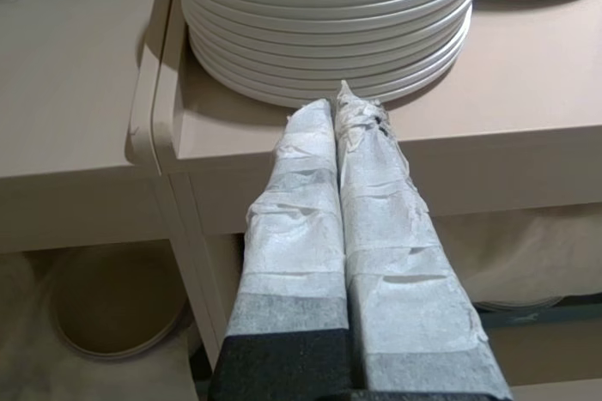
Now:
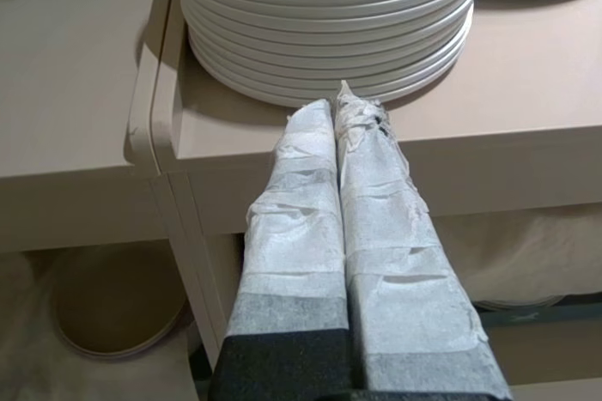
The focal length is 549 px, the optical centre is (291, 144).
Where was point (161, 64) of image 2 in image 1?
[161, 65]
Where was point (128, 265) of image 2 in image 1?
[128, 266]
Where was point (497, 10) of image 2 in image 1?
[495, 11]
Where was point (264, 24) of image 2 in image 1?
[265, 25]
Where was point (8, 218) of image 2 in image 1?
[9, 218]
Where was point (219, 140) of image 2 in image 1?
[219, 140]
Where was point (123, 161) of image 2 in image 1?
[124, 161]
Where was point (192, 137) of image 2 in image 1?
[193, 138]
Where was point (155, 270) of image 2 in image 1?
[155, 271]
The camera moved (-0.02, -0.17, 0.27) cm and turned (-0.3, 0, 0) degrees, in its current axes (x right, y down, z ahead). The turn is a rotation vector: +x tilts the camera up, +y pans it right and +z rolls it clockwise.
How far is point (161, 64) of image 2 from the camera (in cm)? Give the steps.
Match in image 1: (161, 65)
Lens distortion: small
Without the rotation = (161, 65) rotated by (0.3, 0, 0) degrees = (161, 62)
Shift in y = 62 − 64 = -2 px, too small to triangulate
Depth by eye ≈ 39.5 cm
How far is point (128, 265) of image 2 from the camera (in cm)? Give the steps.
Match in image 1: (128, 266)
Lens distortion: small
Without the rotation = (128, 266) rotated by (0.3, 0, 0) degrees = (128, 263)
Shift in y = 263 − 265 = -2 px, too small to triangulate
Depth by eye ≈ 74.5 cm
